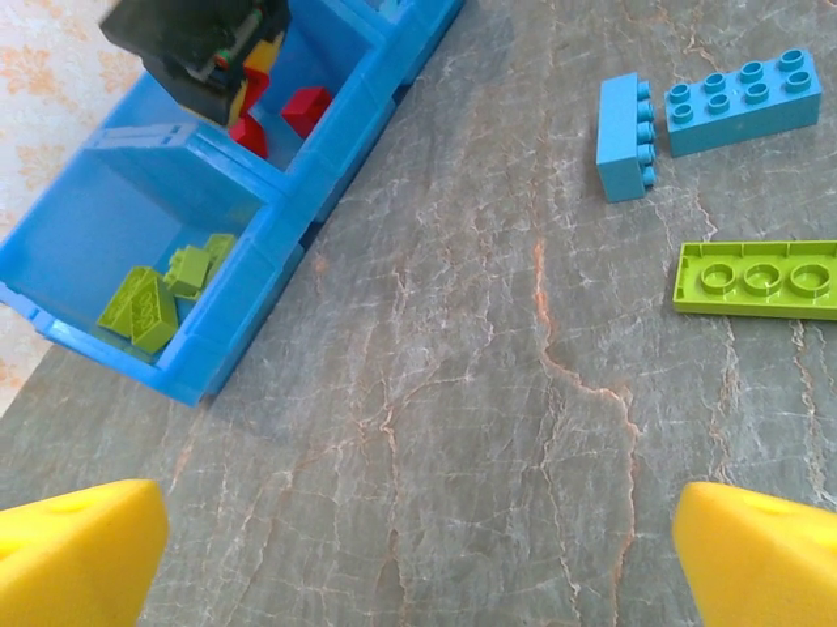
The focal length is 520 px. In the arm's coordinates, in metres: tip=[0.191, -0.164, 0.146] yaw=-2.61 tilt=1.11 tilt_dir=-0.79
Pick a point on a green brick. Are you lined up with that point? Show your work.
Green brick: at (114, 319)
Spot straight below the gripper: (590, 588)
Offset right in the picture ≈ -0.355 m
Offset up in the picture ≈ 0.223 m
Picture right, in the arm's axes = (cos(yaw), sin(yaw)) = (cos(-2.61), sin(-2.61)) = (-0.862, -0.507)
Picture up, in the arm's axes = (-sin(yaw), cos(yaw)) = (0.507, -0.862)
Move = offset right × picture right + offset up × picture up = -0.355 × (-0.862, -0.507) + 0.223 × (0.507, -0.862) = (0.419, -0.012) m
Target = tip + move = (0.191, -0.164) + (0.419, -0.012) = (0.610, -0.176) m
Distance to move = √(0.419² + (-0.012)²) = 0.419 m
Lined up (within 0.02 m)? 0.419 ≥ 0.02, so no
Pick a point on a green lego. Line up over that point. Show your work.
Green lego: at (765, 280)
Spot straight below the gripper: (590, 588)
Offset right in the picture ≈ 0.096 m
Offset up in the picture ≈ 0.110 m
Picture right, in the arm's axes = (cos(yaw), sin(yaw)) = (cos(-2.61), sin(-2.61)) = (-0.862, -0.507)
Picture up, in the arm's axes = (-sin(yaw), cos(yaw)) = (0.507, -0.862)
Move = offset right × picture right + offset up × picture up = 0.096 × (-0.862, -0.507) + 0.110 × (0.507, -0.862) = (-0.027, -0.143) m
Target = tip + move = (0.191, -0.164) + (-0.027, -0.143) = (0.164, -0.307) m
Distance to move = √((-0.027)² + (-0.143)²) = 0.146 m
Lined up before moving (within 0.02 m)? 0.146 ≥ 0.02, so no
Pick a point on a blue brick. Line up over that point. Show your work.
Blue brick: at (772, 97)
Spot straight below the gripper: (590, 588)
Offset right in the picture ≈ 0.130 m
Offset up in the picture ≈ 0.199 m
Picture right, in the arm's axes = (cos(yaw), sin(yaw)) = (cos(-2.61), sin(-2.61)) = (-0.862, -0.507)
Picture up, in the arm's axes = (-sin(yaw), cos(yaw)) = (0.507, -0.862)
Move = offset right × picture right + offset up × picture up = 0.130 × (-0.862, -0.507) + 0.199 × (0.507, -0.862) = (-0.011, -0.237) m
Target = tip + move = (0.191, -0.164) + (-0.011, -0.237) = (0.180, -0.401) m
Distance to move = √((-0.011)² + (-0.237)²) = 0.237 m
Lined up before moving (within 0.02 m)? 0.237 ≥ 0.02, so no
